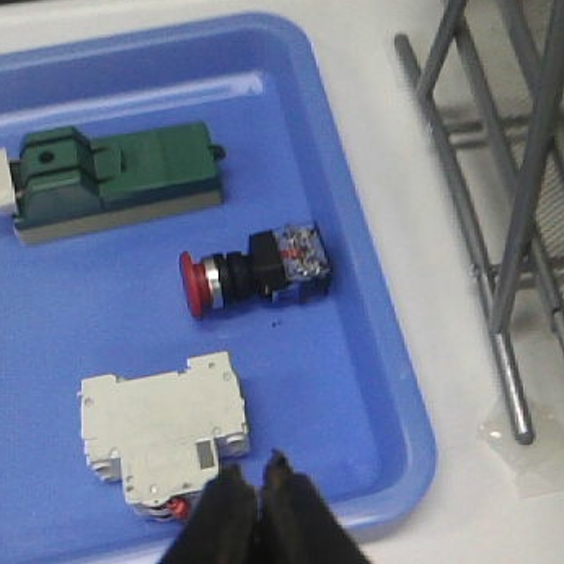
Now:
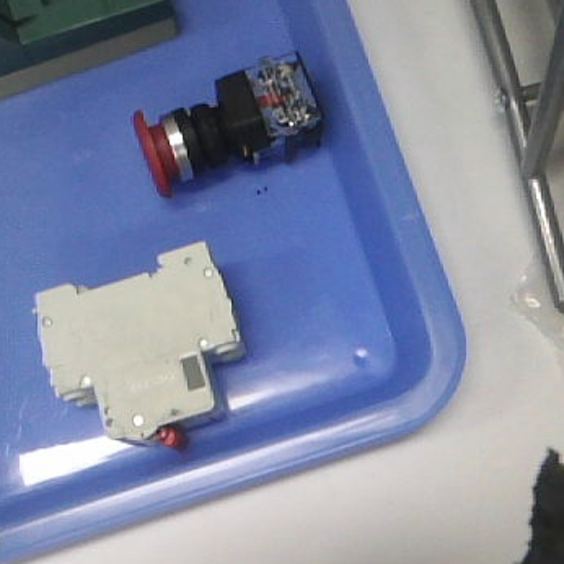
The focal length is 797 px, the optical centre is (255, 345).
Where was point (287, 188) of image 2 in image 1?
[298, 324]
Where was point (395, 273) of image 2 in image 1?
[381, 394]
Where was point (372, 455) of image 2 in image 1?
hidden
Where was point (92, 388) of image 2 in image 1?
[118, 460]
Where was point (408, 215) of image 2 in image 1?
[394, 349]
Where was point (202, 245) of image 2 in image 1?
[225, 354]
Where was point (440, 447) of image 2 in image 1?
[411, 550]
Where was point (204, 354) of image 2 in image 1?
[216, 441]
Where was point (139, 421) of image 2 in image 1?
[155, 490]
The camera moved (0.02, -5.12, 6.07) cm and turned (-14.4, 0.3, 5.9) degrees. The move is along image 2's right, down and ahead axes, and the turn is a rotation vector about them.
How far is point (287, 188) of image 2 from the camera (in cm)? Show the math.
Match in image 1: (298, 324)
Lens distortion: small
Without the rotation = (298, 324) rotated by (14.4, -0.3, -5.9) degrees = (282, 114)
Disparity in y = 114 - 188 = -74 px
Pixels from centre = 114 - 345 = -231 px
Depth = (focal length * move down - pixels from centre * move ahead) / disparity = (797 * (-5.12) - (-231) * 6.07) / (-74) = (-4080.64 - (-1402.17)) / (-74) = -2678.47 / (-74) = 36.2 cm
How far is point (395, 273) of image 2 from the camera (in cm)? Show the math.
Match in image 1: (381, 394)
Lens distortion: small
Without the rotation = (381, 394) rotated by (14.4, -0.3, -5.9) degrees = (373, 179)
Disparity in y = 179 - 273 = -94 px
Pixels from centre = 179 - 345 = -166 px
Depth = (focal length * move down - pixels from centre * move ahead) / disparity = (797 * (-5.12) - (-166) * 6.07) / (-94) = (-4080.64 - (-1007.62)) / (-94) = -3073.02 / (-94) = 32.7 cm
